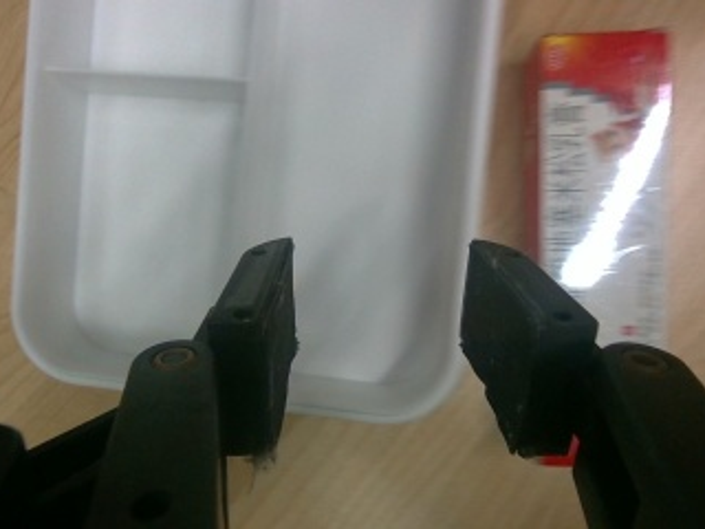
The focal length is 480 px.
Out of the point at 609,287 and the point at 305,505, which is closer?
the point at 609,287

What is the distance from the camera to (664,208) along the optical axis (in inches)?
6.10

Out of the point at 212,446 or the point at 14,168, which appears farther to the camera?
the point at 14,168

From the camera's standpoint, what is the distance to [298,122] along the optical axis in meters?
0.18

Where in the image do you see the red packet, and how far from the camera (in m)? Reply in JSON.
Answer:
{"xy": [602, 175], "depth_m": 0.155}

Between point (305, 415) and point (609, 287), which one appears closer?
point (609, 287)

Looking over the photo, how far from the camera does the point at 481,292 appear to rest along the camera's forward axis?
0.315ft

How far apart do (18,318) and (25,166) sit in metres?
0.06

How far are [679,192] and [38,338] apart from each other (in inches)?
9.75

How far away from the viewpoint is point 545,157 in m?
0.15

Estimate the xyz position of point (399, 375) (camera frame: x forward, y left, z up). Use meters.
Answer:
(0.183, -0.018, -0.042)

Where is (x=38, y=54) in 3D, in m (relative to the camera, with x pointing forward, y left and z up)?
(0.180, 0.122, 0.082)

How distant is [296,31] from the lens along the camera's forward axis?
18.2 centimetres

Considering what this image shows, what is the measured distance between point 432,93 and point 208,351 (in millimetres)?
142

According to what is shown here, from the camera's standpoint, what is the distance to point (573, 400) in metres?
0.07

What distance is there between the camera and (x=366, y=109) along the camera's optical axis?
18.1 cm

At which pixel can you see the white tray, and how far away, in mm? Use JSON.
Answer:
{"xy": [256, 166], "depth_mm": 185}

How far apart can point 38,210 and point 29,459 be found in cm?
15.9

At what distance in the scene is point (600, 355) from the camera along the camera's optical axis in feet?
0.24
